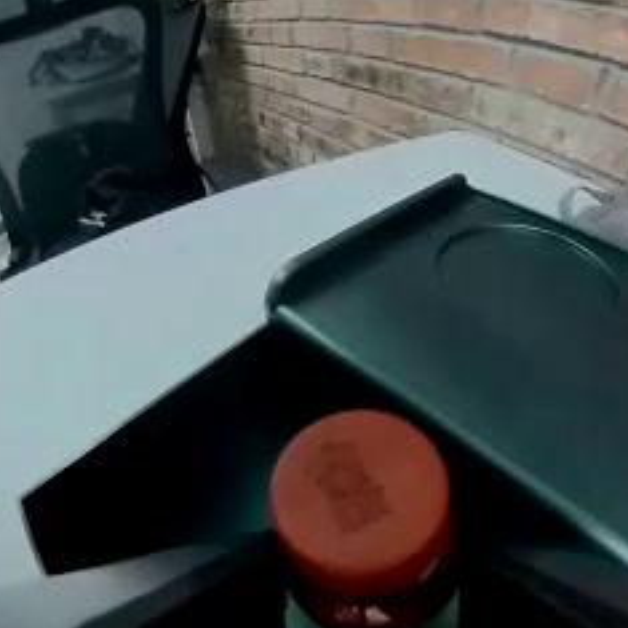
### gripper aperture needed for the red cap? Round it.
4 cm

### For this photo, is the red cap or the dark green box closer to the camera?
The red cap

